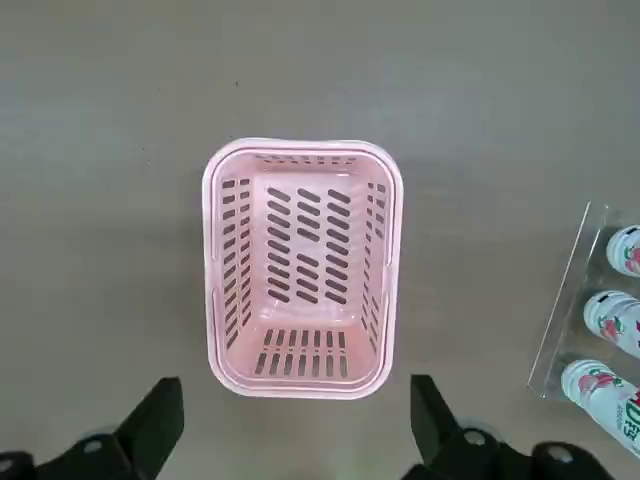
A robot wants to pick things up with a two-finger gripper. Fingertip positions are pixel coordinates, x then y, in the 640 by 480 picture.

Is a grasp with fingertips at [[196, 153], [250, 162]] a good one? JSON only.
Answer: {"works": false, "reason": "off_balance"}

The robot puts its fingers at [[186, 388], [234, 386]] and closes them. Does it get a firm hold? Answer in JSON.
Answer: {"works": false, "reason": "finger_hits_object"}

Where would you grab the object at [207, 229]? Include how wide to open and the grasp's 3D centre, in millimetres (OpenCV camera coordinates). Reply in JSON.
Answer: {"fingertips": [[369, 273], [402, 274]], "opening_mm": 37, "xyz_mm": [71, 35, 427]}

